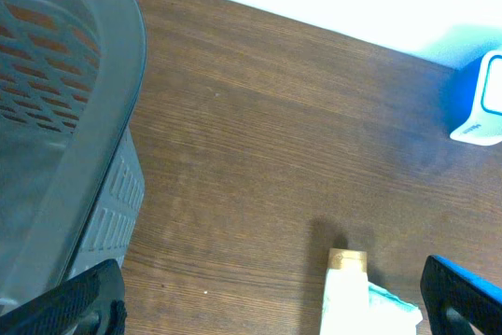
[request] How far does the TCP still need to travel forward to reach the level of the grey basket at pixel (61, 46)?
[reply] 0.147 m
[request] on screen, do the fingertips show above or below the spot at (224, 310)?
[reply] above
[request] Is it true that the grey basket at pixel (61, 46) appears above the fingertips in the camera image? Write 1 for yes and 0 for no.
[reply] 1
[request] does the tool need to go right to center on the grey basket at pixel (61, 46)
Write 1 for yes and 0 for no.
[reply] 0
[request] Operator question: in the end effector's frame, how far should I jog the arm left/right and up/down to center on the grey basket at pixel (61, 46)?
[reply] left: 0.144 m and up: 0.057 m
